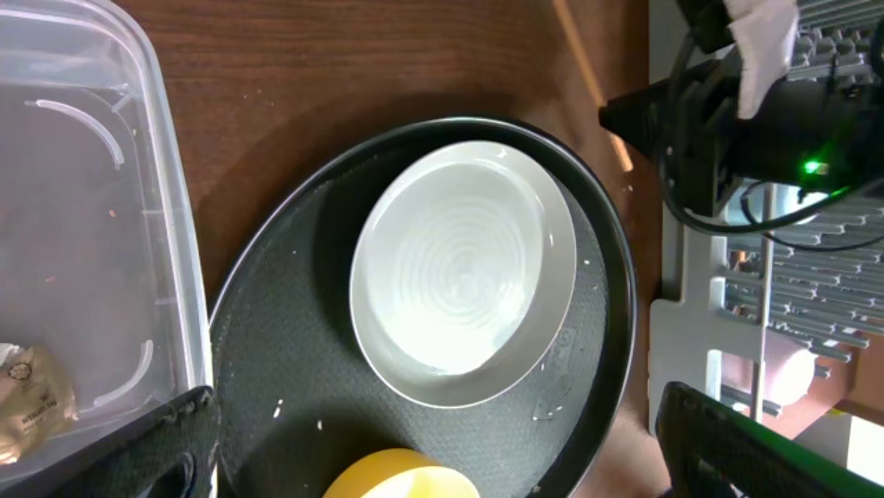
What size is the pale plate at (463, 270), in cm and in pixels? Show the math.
Physical span ≈ 18.5 cm
Opposite edges: (463, 143), (463, 406)
Span in the image = 406 - 143 = 263 px
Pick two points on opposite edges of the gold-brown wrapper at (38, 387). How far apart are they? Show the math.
Physical span ≈ 4.4 cm
Opposite edges: (38, 346), (38, 446)
Span in the image = 446 - 346 = 100 px
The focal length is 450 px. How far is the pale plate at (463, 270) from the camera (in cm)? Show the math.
Depth = focal length · physical span / span in the image = 450 · 18.5 / 263 = 31.7 cm
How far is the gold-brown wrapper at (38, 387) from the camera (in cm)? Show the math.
Depth = focal length · physical span / span in the image = 450 · 4.4 / 100 = 19.8 cm
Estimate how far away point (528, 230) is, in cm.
35.1
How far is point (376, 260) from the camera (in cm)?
29.0
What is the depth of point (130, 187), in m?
0.219
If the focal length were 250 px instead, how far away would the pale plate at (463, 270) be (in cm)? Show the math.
Depth = focal length · physical span / span in the image = 250 · 18.5 / 263 = 17.6 cm
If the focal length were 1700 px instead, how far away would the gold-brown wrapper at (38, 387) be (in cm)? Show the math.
Depth = focal length · physical span / span in the image = 1700 · 4.4 / 100 = 74.8 cm
